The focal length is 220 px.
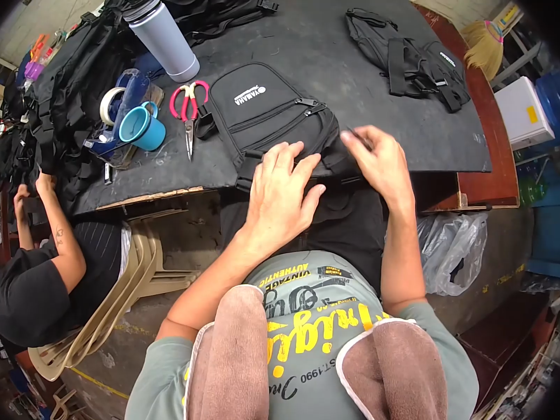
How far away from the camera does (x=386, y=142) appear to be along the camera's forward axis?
0.948 feet

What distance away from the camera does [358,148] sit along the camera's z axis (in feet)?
1.019

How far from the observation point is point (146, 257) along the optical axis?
2.279 ft

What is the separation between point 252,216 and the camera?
1.004 ft

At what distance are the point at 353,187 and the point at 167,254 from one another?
1.234 meters

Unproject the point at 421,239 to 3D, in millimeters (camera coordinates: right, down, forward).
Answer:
(572, 111, 717)

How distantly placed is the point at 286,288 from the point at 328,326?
0.335 ft

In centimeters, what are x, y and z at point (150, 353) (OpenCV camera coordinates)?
(-20.1, 22.5, 23.4)

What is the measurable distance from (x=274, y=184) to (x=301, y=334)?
0.203 m

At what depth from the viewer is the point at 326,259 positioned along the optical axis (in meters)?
0.396

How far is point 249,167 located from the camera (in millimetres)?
361

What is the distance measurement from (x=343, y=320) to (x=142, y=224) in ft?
2.658

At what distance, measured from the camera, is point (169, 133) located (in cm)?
39.9

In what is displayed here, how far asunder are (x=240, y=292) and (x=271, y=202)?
0.434 feet

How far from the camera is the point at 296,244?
490mm

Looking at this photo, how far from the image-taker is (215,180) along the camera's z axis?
1.293 feet

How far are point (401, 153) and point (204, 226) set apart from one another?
1.132m

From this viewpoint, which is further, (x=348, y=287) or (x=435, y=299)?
(x=435, y=299)

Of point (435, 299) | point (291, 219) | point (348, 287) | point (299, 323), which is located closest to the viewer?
point (299, 323)

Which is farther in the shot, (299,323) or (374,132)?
(374,132)

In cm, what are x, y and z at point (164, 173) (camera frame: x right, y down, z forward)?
(-23.8, -7.9, 39.3)

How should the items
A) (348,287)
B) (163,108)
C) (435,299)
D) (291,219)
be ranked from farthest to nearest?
(435,299) → (163,108) → (348,287) → (291,219)

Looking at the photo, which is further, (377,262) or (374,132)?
(377,262)
